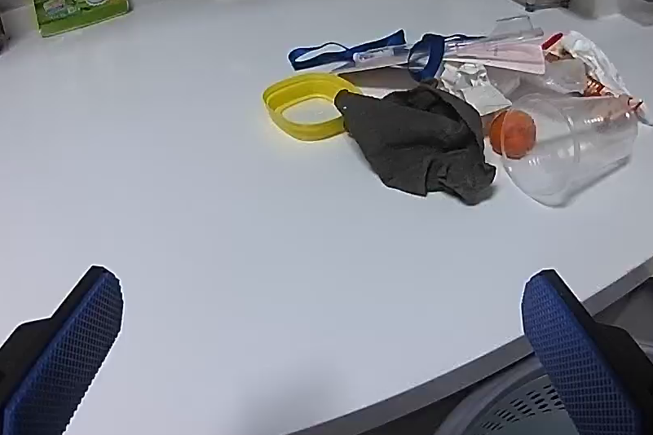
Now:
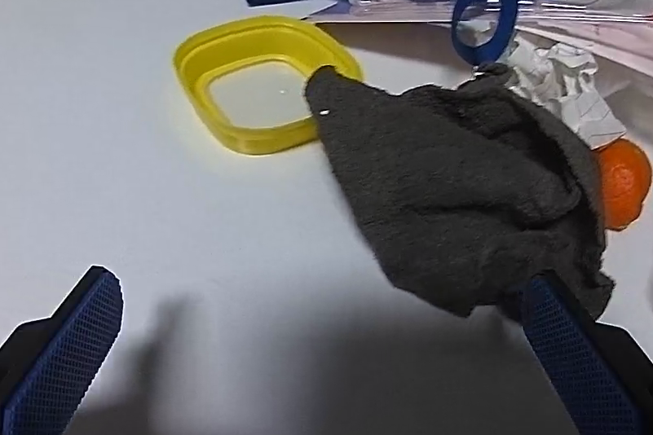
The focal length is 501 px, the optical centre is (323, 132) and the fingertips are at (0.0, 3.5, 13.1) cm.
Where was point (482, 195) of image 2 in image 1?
[420, 134]
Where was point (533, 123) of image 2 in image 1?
[441, 99]
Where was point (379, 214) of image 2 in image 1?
[375, 150]
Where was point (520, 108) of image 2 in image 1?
[435, 94]
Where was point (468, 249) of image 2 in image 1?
[418, 162]
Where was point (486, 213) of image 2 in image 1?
[426, 145]
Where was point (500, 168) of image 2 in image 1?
[426, 121]
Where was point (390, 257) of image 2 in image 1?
[384, 173]
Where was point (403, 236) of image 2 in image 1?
[388, 161]
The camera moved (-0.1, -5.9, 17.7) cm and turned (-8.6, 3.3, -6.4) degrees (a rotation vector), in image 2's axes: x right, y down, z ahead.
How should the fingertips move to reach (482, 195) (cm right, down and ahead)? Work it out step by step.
Match in image 1: (420, 134)
Lens distortion: small
With the camera's turn undone = (420, 134) rotated by (8.6, -3.3, 6.4) degrees = (394, 68)
Disparity in y = 68 - 195 = -127 px
Pixels from centre = 68 - 132 = -64 px
Depth = (focal length * move down - pixels from centre * move ahead) / disparity = (501 * (-5.9) - (-64) * 17.7) / (-127) = (-2955.9 - (-1132.8)) / (-127) = -1823.1 / (-127) = 14.4 cm
Right of the camera: about 4.8 cm
Down from the camera: about 1.9 cm
Offset = (right, down, depth) - fingertips = (4.8, 1.9, 14.4) - (0.0, 3.5, 13.1) = (4.8, -1.6, 1.3) cm
Would closing now pinch that exact spot? no
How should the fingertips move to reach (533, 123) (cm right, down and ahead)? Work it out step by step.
Match in image 1: (441, 99)
Lens distortion: too large to triangulate
Depth: about 14.7 cm
Right of the camera: about 6.6 cm
Down from the camera: about -0.3 cm
Offset = (right, down, depth) - fingertips = (6.6, -0.3, 14.7) - (0.0, 3.5, 13.1) = (6.6, -3.8, 1.6) cm
Would closing now pinch that exact spot? no
